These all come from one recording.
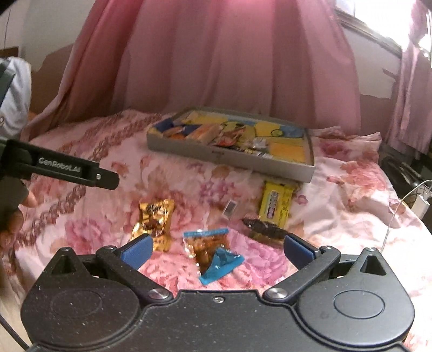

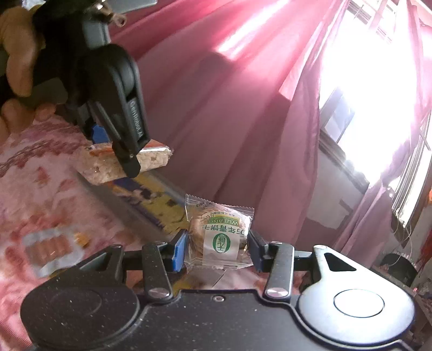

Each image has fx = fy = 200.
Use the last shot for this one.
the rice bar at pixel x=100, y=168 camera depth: 16.0 cm
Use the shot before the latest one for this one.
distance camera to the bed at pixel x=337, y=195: 36.4 cm
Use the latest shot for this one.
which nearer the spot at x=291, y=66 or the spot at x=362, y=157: The spot at x=291, y=66
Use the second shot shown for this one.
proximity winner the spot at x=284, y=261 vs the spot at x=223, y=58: The spot at x=284, y=261
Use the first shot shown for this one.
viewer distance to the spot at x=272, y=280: 25.3 cm
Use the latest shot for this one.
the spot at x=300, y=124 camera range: 55.5 cm
